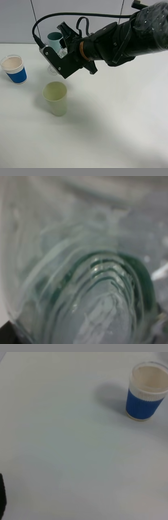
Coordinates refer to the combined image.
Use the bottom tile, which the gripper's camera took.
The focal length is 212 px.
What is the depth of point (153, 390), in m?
0.348
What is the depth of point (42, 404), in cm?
45.4
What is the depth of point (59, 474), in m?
0.358
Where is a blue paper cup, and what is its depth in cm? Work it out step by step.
Location: (148, 392)
Edge pixels: (129, 379), (161, 401)
Apparent span = √((161 − 129)² + (401 − 379)²) = 39 px
Physical span ≈ 6.7 cm
Distance from the camera = focal length × physical span ÷ apparent span = 212 × 6.7 ÷ 39 = 36.4 cm
